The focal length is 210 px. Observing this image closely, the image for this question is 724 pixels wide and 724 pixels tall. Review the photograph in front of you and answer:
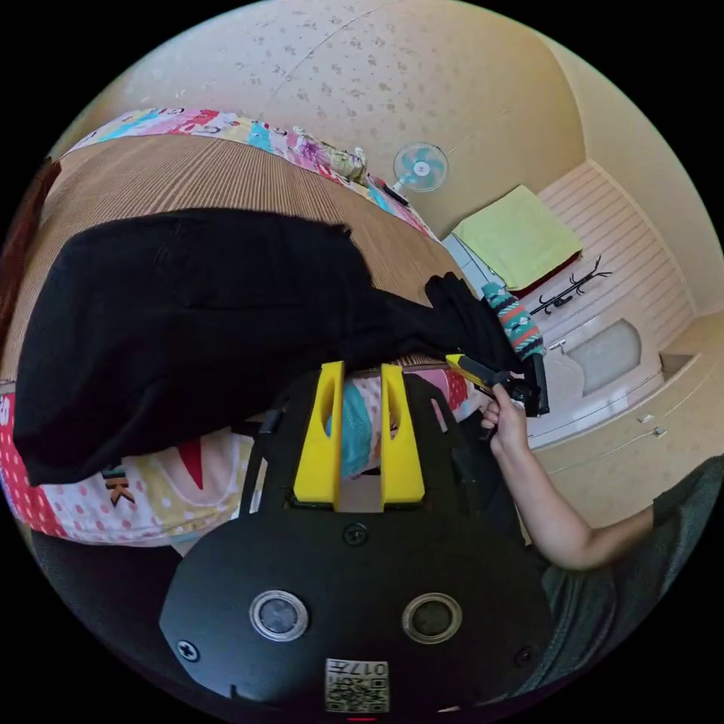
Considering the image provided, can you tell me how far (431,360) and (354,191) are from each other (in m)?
0.783

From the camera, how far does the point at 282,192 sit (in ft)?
1.132

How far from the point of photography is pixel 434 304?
1.656 ft

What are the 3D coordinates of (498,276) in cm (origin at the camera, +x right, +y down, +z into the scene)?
(115.2, -79.5, 150.1)

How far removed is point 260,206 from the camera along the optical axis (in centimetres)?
27.8

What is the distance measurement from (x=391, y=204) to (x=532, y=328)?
36.54 inches

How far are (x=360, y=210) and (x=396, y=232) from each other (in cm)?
16.0

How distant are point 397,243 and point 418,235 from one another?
376 mm

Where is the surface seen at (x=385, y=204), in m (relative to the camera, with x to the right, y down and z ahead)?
(0.099, -0.799, 0.841)

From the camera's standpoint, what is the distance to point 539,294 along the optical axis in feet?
4.803

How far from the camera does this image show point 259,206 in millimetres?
277

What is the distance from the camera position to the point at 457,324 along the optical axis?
1.597 feet

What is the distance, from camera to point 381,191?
1.001 m

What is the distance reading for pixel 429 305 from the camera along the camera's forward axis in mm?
497

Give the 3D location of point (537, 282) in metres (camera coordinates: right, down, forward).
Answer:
(1.566, -0.786, 1.442)

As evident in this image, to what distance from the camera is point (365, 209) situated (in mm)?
607
